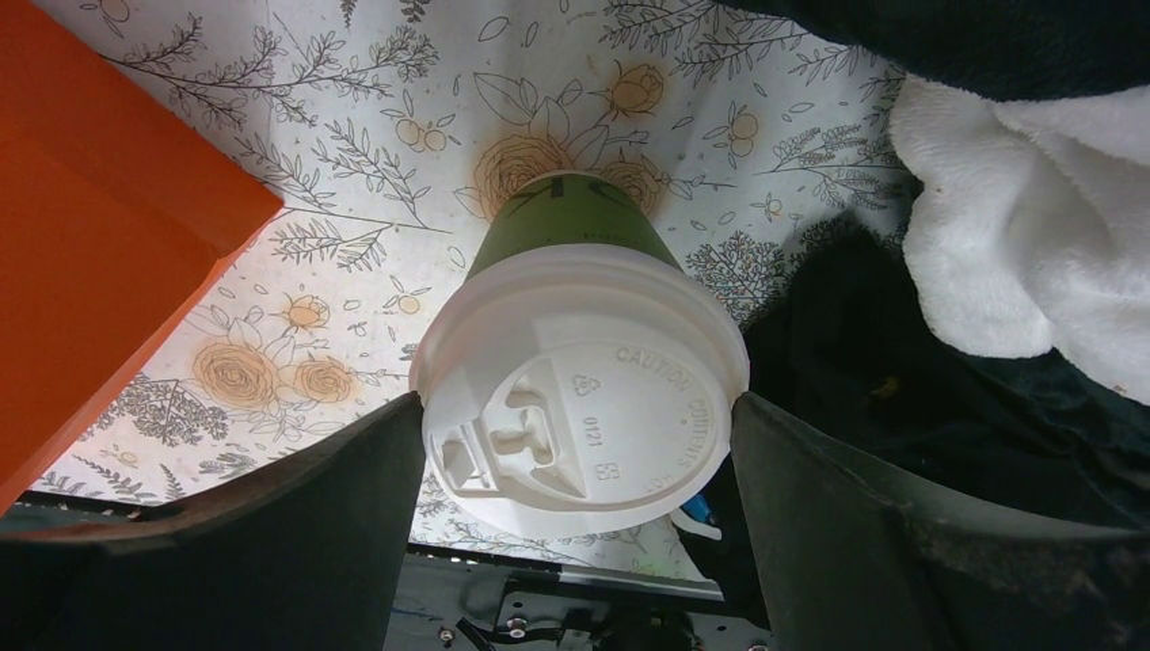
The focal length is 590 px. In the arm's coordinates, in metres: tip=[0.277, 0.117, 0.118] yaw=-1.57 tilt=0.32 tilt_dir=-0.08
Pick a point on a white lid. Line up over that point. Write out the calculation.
White lid: pixel (581, 373)
Where the gripper would land: (577, 404)
Gap right in the picture ≈ 0.001 m
Gap up in the picture ≈ 0.017 m
Picture right, in the arm's axes = (cos(yaw), sin(yaw)) = (cos(-1.57), sin(-1.57)) = (0.001, -1.000)
Picture up, in the arm's axes = (-sin(yaw), cos(yaw)) = (1.000, 0.001)
Move = gap right · picture right + gap up · picture up = 0.001 · (0.001, -1.000) + 0.017 · (1.000, 0.001) = (0.017, -0.001) m
New position = tip + move = (0.277, 0.117) + (0.017, -0.001) = (0.294, 0.116) m
Distance to move = √(0.017² + (-0.001)²) = 0.017 m
Lined up before the move (within 0.02 m)? 0.017 < 0.02, so yes
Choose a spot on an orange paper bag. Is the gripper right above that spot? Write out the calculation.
Orange paper bag: pixel (133, 210)
Where the gripper would land: (577, 404)
Gap right in the picture ≈ -0.131 m
Gap up in the picture ≈ 0.035 m
Picture right, in the arm's axes = (cos(yaw), sin(yaw)) = (cos(-1.57), sin(-1.57)) = (0.001, -1.000)
Picture up, in the arm's axes = (-sin(yaw), cos(yaw)) = (1.000, 0.001)
Move = gap right · picture right + gap up · picture up = -0.131 · (0.001, -1.000) + 0.035 · (1.000, 0.001) = (0.035, 0.131) m
New position = tip + move = (0.277, 0.117) + (0.035, 0.131) = (0.312, 0.248) m
Distance to move = √(0.035² + 0.131²) = 0.136 m
Lined up (within 0.02 m)? 0.136 ≥ 0.02, so no
